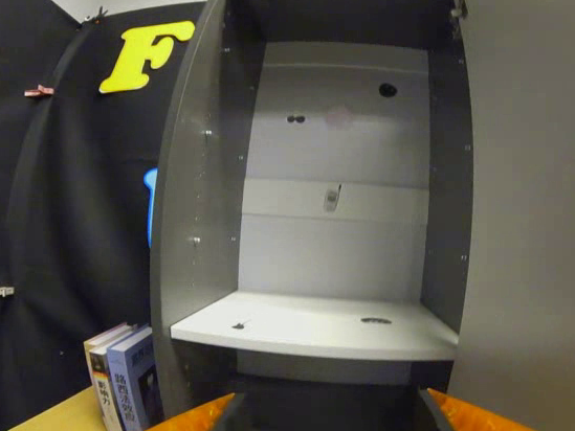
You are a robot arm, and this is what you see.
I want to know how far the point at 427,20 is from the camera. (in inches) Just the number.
19.5
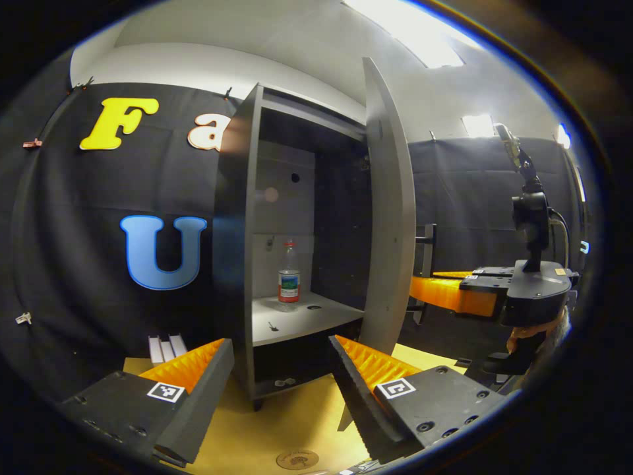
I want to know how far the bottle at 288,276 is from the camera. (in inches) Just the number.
23.1
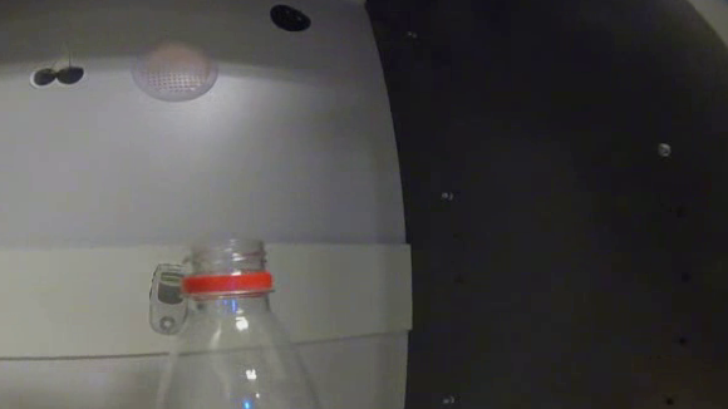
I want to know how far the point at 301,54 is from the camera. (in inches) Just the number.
12.4
